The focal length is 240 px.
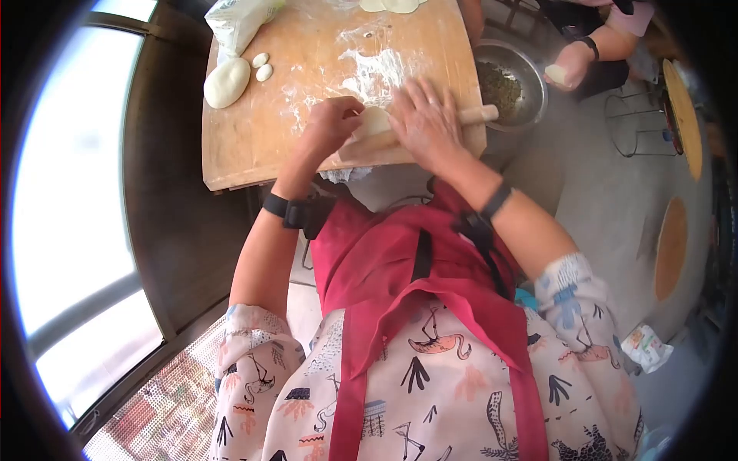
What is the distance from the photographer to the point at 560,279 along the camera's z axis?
204 millimetres

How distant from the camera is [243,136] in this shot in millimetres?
409

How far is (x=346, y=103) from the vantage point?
30.0 centimetres

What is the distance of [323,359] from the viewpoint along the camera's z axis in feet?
0.651

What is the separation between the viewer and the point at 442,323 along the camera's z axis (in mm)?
212

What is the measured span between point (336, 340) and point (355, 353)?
30 millimetres

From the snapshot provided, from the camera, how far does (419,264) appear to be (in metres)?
0.343

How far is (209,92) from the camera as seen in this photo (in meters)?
0.359

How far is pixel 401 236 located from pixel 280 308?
0.782 feet

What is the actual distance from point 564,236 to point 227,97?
2.093 ft

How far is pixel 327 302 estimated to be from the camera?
0.415 m

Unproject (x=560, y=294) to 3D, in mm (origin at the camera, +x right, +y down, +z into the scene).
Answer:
(198, 64, 188)

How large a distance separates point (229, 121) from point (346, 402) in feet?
1.795

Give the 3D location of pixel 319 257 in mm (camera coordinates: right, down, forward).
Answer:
(-112, 46, 467)

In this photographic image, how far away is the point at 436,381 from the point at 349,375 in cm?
7.4

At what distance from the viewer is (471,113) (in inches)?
12.50

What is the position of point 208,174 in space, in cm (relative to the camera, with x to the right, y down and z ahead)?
(-39.1, -14.1, 44.4)
